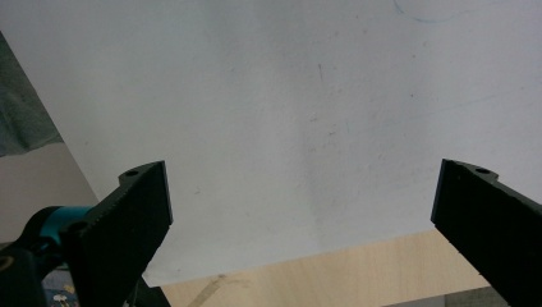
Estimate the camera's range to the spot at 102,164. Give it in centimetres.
25.9 centimetres

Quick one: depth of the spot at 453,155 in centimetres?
25.0 centimetres

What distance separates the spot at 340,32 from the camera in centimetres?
21.7 centimetres

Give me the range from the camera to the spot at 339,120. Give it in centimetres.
24.1 centimetres

